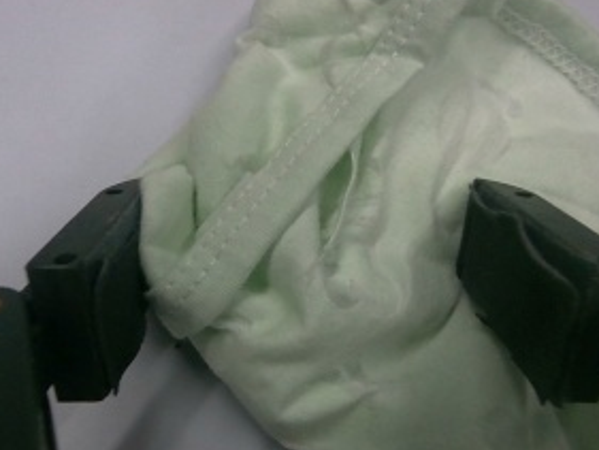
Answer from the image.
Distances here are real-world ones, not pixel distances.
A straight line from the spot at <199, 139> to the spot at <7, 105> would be 2.4 inches long.
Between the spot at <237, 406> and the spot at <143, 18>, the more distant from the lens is the spot at <143, 18>.
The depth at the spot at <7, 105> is 4.5 inches.
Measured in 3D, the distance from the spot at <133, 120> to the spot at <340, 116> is 2.3 inches.
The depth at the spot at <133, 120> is 4.6 inches.
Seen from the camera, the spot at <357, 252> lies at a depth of 3.6 inches.
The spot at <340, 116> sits 3.4 inches from the camera.
